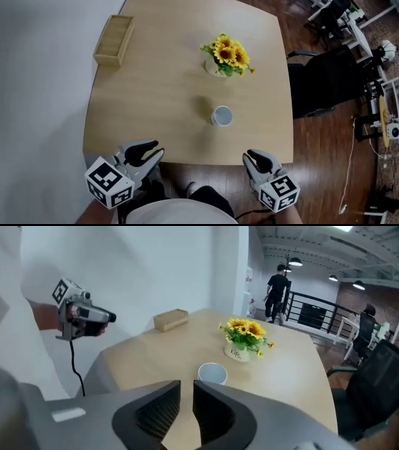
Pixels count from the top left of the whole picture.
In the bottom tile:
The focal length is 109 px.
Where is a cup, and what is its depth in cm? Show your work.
Pixel: (212, 373)
Opposite edges: (198, 370), (227, 375)
Apparent span = √((227 - 198)² + (375 - 370)²) = 29 px
Real span ≈ 8.0 cm
Depth = focal length · real span / apparent span = 109 · 8.0 / 29 = 30.1 cm
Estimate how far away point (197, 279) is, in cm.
96.7
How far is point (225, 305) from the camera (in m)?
1.280
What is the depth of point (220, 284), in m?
1.221
